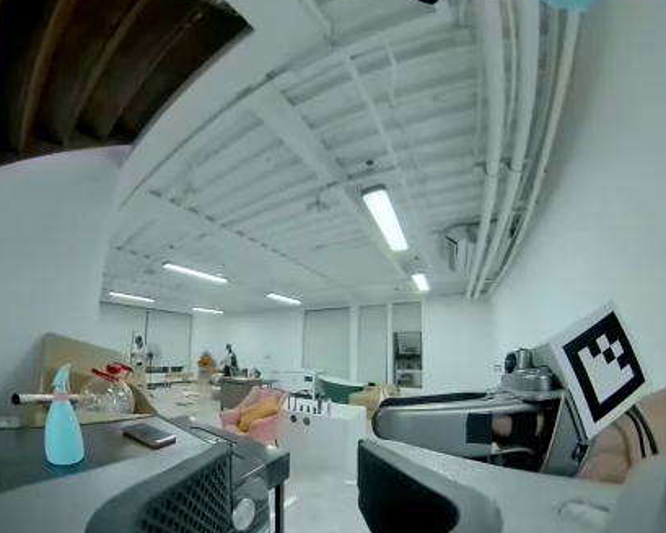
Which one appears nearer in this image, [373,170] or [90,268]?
[90,268]

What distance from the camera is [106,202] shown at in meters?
1.364

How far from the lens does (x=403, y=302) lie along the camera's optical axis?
5.197 meters

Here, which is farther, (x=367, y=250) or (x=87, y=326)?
(x=367, y=250)

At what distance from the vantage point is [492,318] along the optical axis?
14.810 ft

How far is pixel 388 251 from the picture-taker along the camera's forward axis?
3.494 metres

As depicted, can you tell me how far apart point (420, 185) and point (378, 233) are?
0.804m

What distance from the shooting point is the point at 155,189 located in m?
2.202

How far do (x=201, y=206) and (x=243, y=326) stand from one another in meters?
3.905

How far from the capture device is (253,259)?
4168 millimetres

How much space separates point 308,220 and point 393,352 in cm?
334.1

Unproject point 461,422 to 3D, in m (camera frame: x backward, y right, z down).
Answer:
(-0.125, 0.083, 0.092)

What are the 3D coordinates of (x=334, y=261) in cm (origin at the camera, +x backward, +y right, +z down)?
(-435.0, 2.9, -8.9)

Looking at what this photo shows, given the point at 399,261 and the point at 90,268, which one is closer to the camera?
the point at 90,268

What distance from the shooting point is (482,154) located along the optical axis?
6.032 ft

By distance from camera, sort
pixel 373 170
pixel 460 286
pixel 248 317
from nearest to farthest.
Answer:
1. pixel 373 170
2. pixel 460 286
3. pixel 248 317

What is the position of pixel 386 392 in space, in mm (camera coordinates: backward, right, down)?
(-4430, 1132, 2445)

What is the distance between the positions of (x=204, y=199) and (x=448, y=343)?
486.4 centimetres

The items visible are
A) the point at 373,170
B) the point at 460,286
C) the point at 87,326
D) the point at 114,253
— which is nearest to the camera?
the point at 87,326

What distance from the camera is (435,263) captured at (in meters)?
4.258

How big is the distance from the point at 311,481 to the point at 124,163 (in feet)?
11.462

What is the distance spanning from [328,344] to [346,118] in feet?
14.818

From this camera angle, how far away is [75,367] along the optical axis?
841 millimetres
